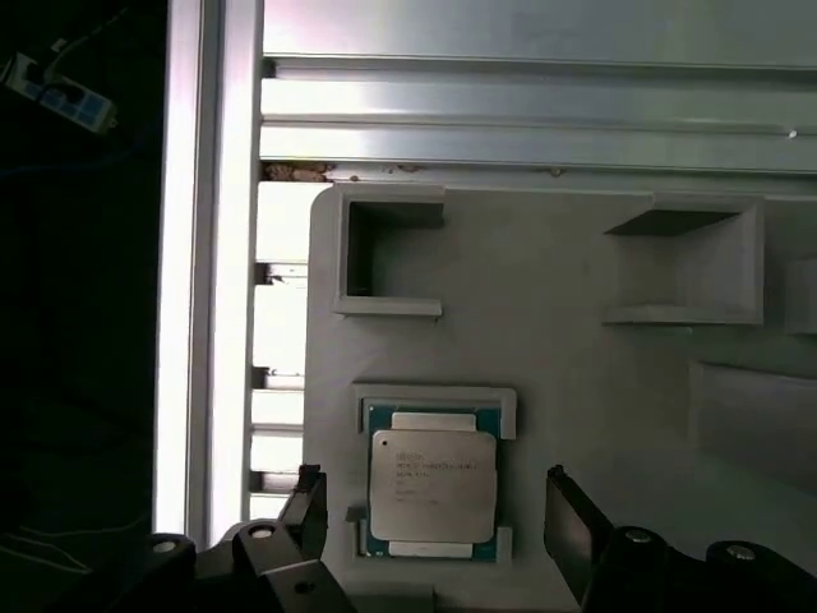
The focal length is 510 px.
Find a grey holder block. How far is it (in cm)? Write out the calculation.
Pixel: (691, 268)
Opposite edges: (621, 259), (762, 259)
Apparent size = 762 − 621 = 141 px
True size ≈ 4.7 cm
Distance = focal length × true size ÷ apparent size = 510 × 4.7 ÷ 141 = 17.0 cm
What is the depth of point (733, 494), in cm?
18.4
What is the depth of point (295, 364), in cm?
19.4
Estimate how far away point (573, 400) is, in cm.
18.5
